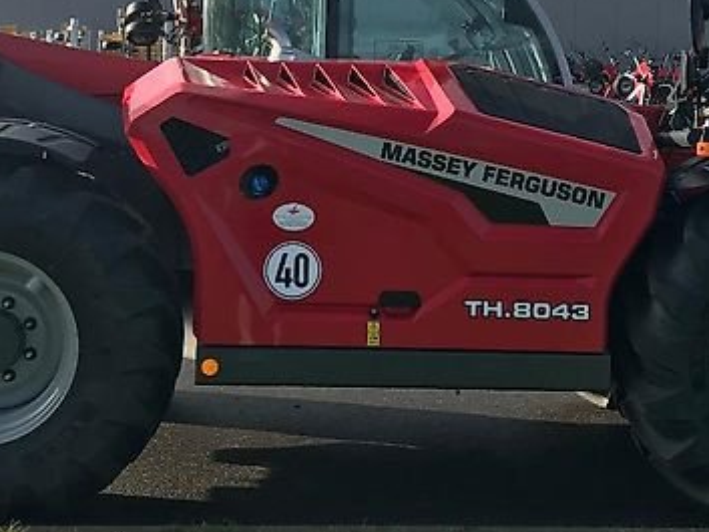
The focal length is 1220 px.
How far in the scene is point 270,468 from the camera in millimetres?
5517

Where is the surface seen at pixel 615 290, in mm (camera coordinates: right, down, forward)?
(980, 87, 4622)

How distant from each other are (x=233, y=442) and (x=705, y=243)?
8.16ft

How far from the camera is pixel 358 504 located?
5.06m

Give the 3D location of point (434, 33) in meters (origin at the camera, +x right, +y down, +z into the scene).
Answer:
(0.36, -1.05, 5.42)

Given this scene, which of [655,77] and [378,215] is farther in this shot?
[655,77]

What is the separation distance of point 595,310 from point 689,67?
1.16 m

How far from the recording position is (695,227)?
179 inches

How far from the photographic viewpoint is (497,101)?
4626mm

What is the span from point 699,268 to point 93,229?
2198mm

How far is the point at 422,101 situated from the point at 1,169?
61.8 inches

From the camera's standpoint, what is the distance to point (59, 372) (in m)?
4.55

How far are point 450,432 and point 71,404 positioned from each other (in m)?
2.35

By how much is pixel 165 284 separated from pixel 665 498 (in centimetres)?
227

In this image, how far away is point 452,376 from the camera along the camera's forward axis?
15.0ft

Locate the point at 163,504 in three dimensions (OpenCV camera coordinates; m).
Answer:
(-0.75, 0.93, 4.94)

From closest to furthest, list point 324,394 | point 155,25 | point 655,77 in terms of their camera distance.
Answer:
point 155,25 < point 324,394 < point 655,77

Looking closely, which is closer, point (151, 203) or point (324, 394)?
point (151, 203)

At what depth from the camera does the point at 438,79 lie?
15.4ft

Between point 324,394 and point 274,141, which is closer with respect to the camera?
point 274,141

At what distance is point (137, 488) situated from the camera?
5.13 meters

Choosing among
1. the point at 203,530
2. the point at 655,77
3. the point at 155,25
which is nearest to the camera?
the point at 203,530

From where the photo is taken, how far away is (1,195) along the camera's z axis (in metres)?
4.40
